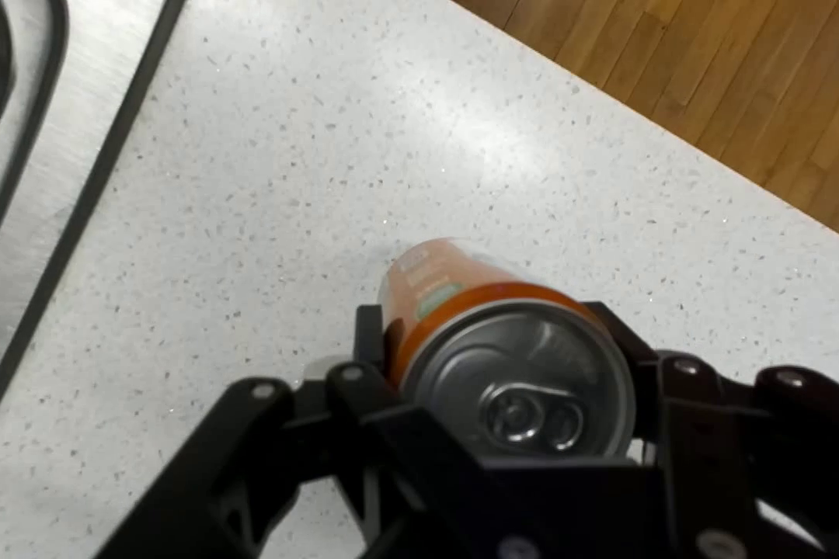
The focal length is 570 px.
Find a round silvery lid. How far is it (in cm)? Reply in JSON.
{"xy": [518, 377], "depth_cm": 13.9}
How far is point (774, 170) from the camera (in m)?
1.197
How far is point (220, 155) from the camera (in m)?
0.255
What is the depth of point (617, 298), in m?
0.286
